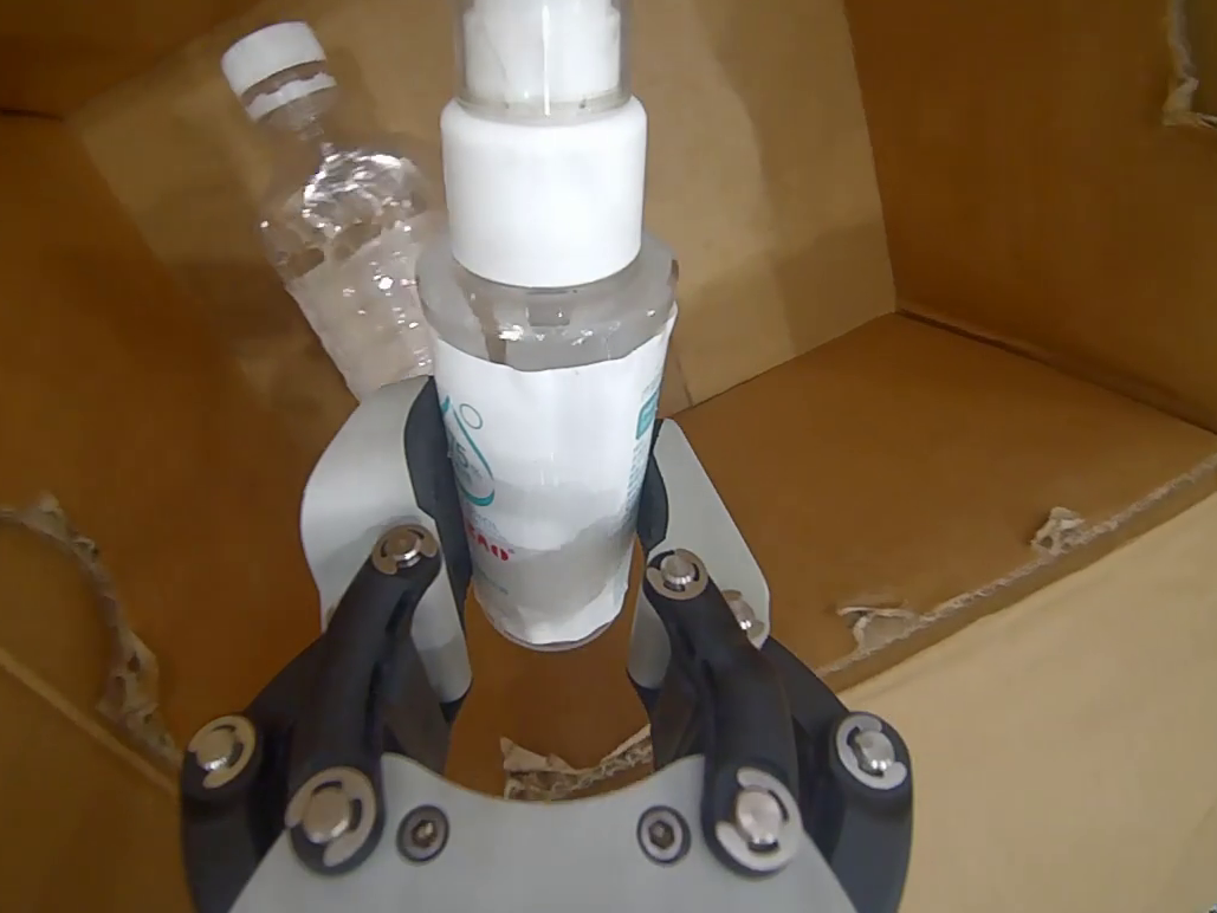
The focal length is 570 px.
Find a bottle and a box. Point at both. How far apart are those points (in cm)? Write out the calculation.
Bottle: pixel (347, 220), depth: about 19.1 cm
Box: pixel (982, 103), depth: about 18.0 cm
Difference across the image: about 21.8 cm
Depth difference = 19.1 - 18.0 = 1.1 cm
Straight-line distance = sqrt(difference across the image^2 + depth difference^2) = sqrt(21.8^2 + 1.1^2) = 21.8 cm
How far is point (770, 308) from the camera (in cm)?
27.4
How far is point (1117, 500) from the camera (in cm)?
15.1
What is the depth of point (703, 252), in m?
0.257
